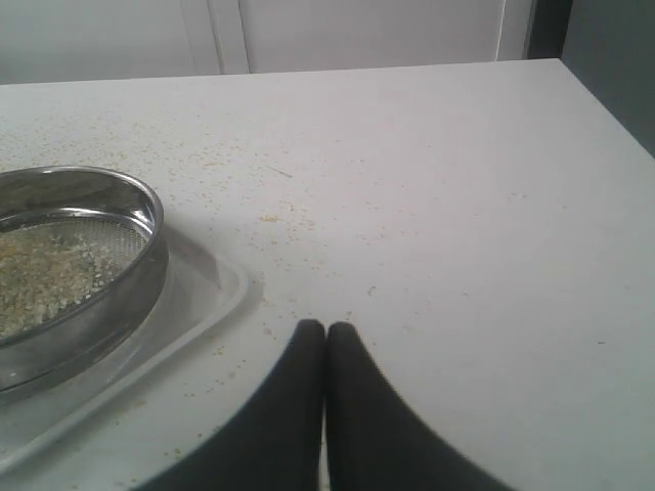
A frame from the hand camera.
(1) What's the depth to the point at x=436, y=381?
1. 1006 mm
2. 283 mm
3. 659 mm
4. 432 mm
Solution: 2.
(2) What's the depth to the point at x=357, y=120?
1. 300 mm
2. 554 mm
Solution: 2.
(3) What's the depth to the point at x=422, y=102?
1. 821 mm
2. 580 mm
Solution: 2.
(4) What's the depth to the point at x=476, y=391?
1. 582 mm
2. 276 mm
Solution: 2.
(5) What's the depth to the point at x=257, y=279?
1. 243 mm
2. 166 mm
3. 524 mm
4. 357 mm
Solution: 4.
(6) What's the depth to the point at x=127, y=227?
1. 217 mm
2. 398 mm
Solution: 2.
